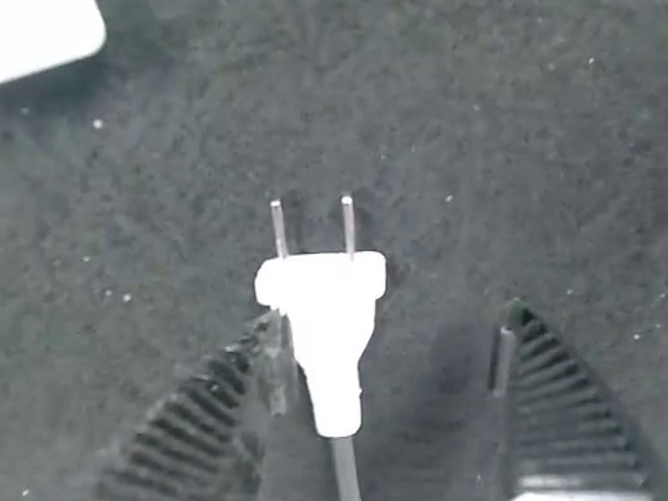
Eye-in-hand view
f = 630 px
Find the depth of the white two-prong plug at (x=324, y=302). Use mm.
~117 mm
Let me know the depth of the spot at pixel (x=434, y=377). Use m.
~0.141 m
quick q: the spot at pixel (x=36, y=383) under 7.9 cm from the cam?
Nope
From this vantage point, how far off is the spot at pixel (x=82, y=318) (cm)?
~12.3 cm
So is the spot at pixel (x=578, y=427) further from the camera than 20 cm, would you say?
Nope
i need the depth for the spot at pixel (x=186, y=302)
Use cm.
~12.5 cm
